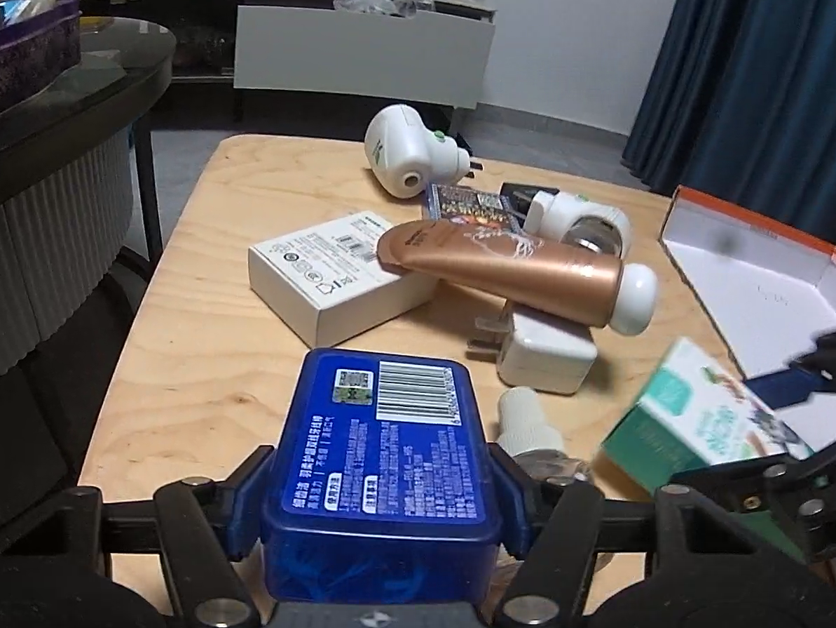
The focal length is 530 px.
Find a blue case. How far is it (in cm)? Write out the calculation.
Pixel: (382, 448)
Opposite edges: (268, 473), (490, 481)
Span in pixels = √((490 - 268)² + (481 - 473)²) = 222 px
Actual span ≈ 5.5 cm
Distance from the camera = focal length · actual span / span in pixels = 530 · 5.5 / 222 = 13.1 cm
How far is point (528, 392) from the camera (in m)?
0.213
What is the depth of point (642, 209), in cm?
43.9
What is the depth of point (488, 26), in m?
1.083
